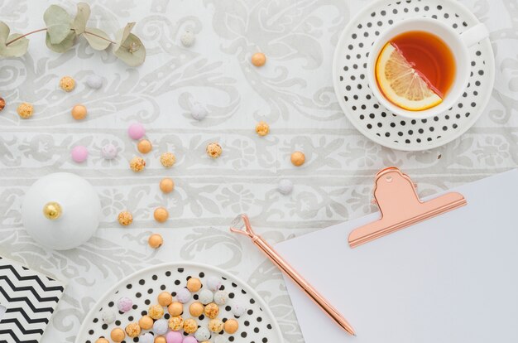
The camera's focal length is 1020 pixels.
From where this photo was taken, how far away is the lemon slice in tea? Use cm.
83.3 cm

depth of the surface at (272, 70)
Use cm.
87.1 cm

Camera distance of the green leaf at (57, 24)? Use cm.
85.0 cm

